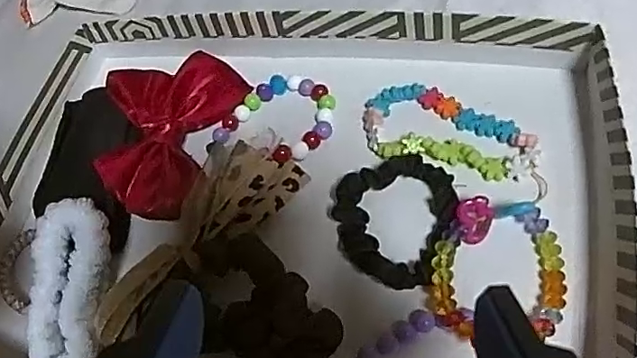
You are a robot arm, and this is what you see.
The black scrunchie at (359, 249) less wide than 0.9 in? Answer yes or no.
no
